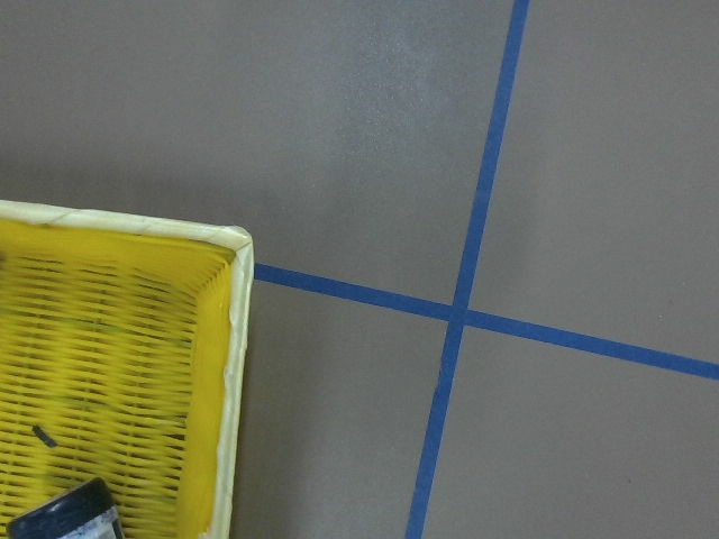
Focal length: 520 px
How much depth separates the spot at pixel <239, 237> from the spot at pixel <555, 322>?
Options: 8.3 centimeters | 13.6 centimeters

8.3 centimeters

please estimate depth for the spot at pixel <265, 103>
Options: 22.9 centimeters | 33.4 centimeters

33.4 centimeters

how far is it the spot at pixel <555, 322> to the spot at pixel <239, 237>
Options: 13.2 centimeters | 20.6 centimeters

20.6 centimeters

